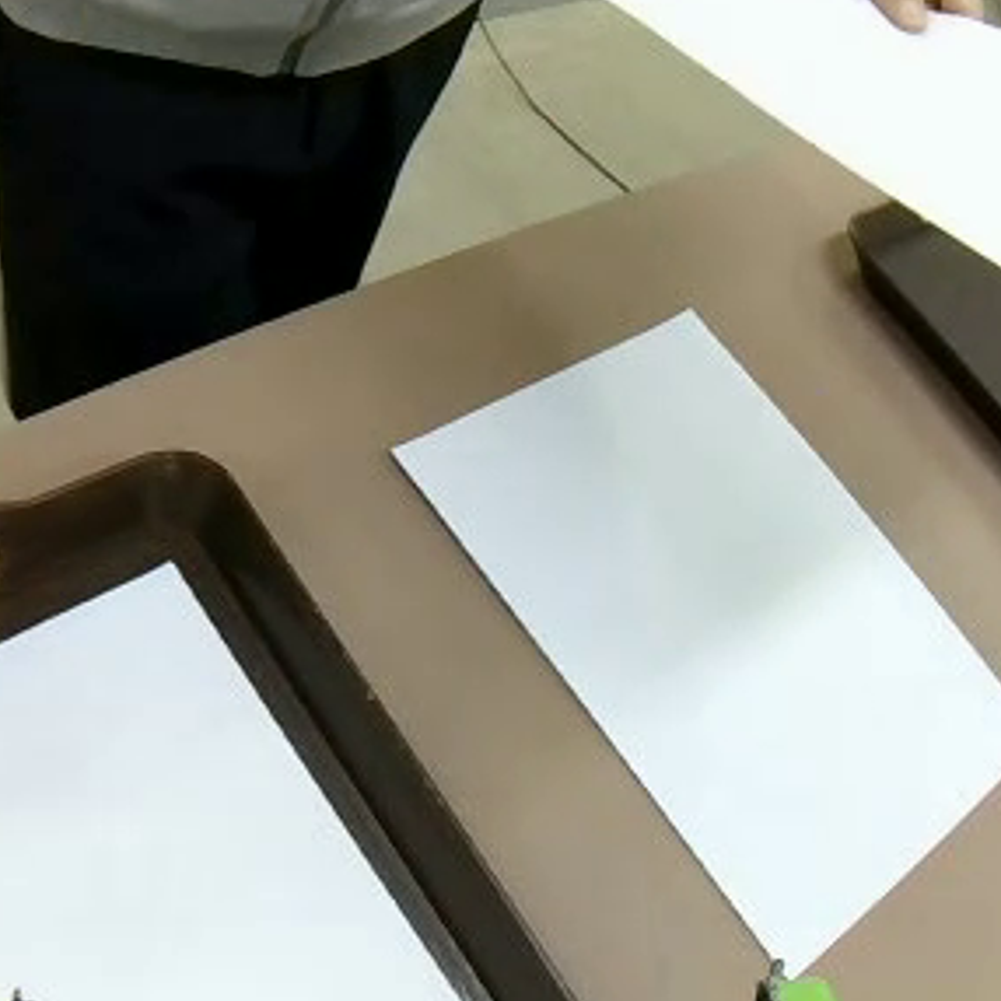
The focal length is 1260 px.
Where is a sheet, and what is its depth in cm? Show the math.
Position in the image: (782, 687)
Endpoints: (554, 377), (915, 859)
Size in the image = √((915 - 554)² + (859 - 377)²) = 602 px
Real size ≈ 29.4 cm
Depth = focal length × real size / size in the image = 1260 × 29.4 / 602 = 61.5 cm
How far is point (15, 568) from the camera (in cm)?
51.0
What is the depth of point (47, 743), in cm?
48.1
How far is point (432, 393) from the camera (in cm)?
60.4
